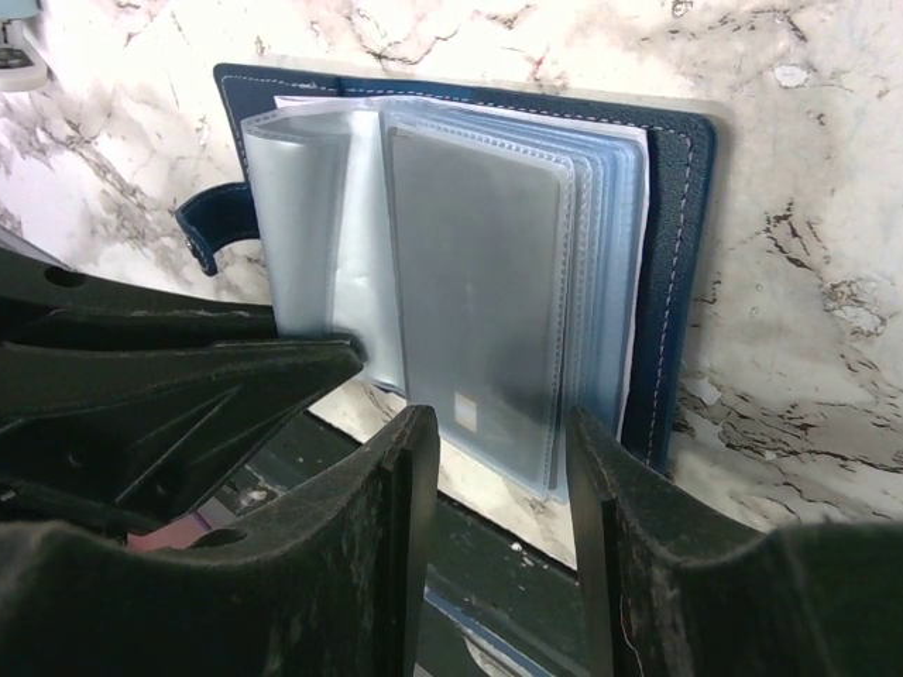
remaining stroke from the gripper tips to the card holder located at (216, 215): 72 millimeters
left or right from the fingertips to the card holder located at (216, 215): left
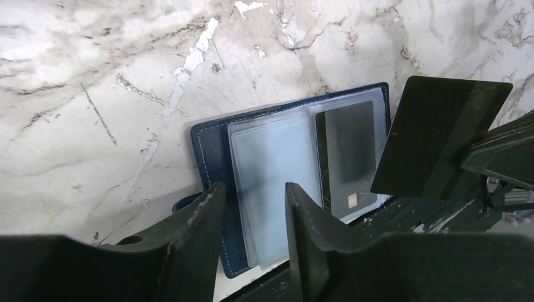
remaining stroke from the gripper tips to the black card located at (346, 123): 63 millimeters
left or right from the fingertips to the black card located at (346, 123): right
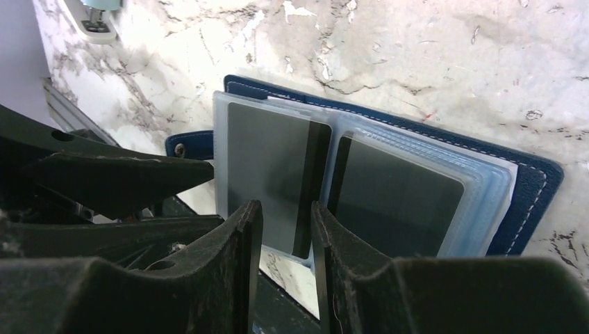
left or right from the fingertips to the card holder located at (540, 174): right
